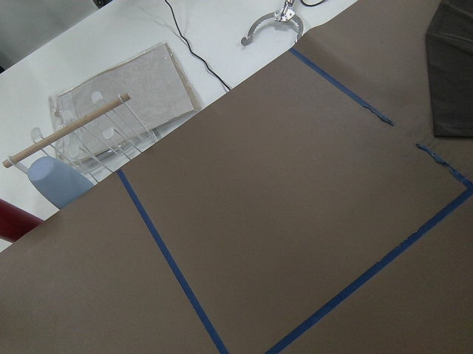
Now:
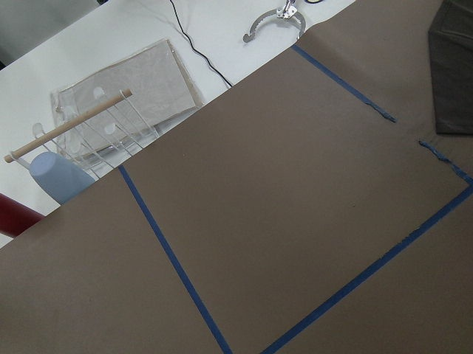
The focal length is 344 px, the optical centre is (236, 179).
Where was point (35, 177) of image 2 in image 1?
[34, 182]
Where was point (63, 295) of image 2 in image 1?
[62, 300]
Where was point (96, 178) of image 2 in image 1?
[95, 182]
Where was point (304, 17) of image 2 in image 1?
[301, 20]
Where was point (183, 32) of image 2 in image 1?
[181, 35]
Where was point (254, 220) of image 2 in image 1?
[253, 224]
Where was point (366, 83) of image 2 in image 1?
[364, 86]
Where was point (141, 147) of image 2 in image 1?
[140, 151]
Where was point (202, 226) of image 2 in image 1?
[200, 230]
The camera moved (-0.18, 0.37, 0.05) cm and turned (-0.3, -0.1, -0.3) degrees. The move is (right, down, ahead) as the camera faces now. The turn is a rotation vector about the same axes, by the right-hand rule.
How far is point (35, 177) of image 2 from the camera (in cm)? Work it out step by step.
In image 1: (34, 182)
Lens distortion: small
Corrected for the turn = (34, 182) rotated by (0.3, 0.1, 0.3) degrees = (35, 179)
Disparity in y = 179 − 177 = 2 px, too small to triangulate
Estimated depth ≈ 59.3 cm
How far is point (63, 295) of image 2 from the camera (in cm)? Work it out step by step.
In image 1: (62, 300)
Lens distortion: small
Corrected for the turn = (62, 300) rotated by (0.3, 0.1, 0.3) degrees = (62, 297)
Disparity in y = 297 − 295 = 2 px, too small to triangulate
Estimated depth ≈ 53.7 cm
